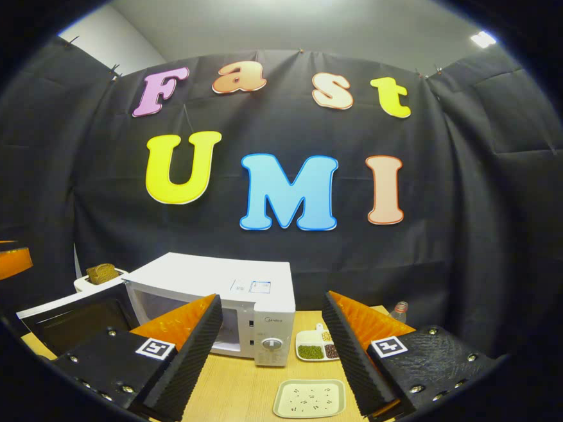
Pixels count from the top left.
Q1. Which has more distance from the camera: the spot at column 176, row 120 or the spot at column 208, row 307? Tell me briefly.
A1. The spot at column 176, row 120.

Q2. Estimate the camera's range to the spot at column 362, row 260. Round it. Tell me briefly.
A2. Close to 68 centimeters.

Q3. What's the distance to the spot at column 216, row 107 from the camera position? Round it. Tell me briefly.
A3. Maybe 68 centimeters.

Q4. From where this photo was taken, how far away is the spot at column 99, row 163? Round it. Tell me briefly.
A4. 62 centimeters from the camera.

Q5. Estimate the camera's range to the spot at column 140, row 123. Round it. Tell me briefly.
A5. 65 centimeters from the camera.

Q6. So how far away from us is the spot at column 329, row 232 in this picture? Round it. Tell me briefly.
A6. Somewhere near 69 centimeters.

